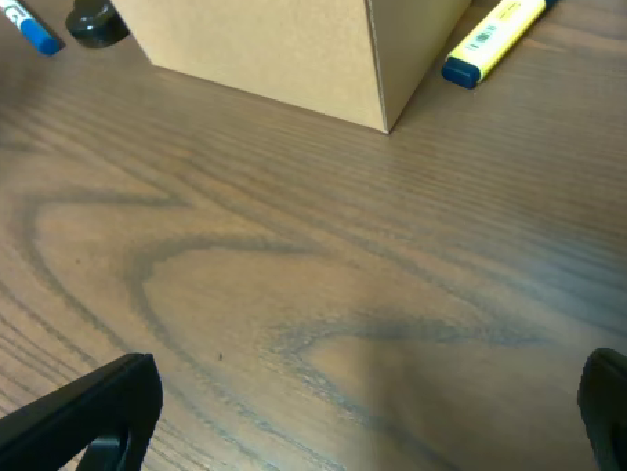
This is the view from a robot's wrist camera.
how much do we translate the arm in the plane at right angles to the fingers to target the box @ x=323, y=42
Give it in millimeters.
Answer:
left: 21 millimeters and up: 60 millimeters
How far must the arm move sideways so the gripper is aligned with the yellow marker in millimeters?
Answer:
right: 78 millimeters
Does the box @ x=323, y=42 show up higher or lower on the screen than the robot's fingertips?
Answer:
higher
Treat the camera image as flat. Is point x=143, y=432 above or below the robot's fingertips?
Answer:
below
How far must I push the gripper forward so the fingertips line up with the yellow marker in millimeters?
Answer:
218 millimeters
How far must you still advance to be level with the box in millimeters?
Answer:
160 millimeters
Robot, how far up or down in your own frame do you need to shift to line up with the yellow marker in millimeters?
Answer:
up: 61 millimeters
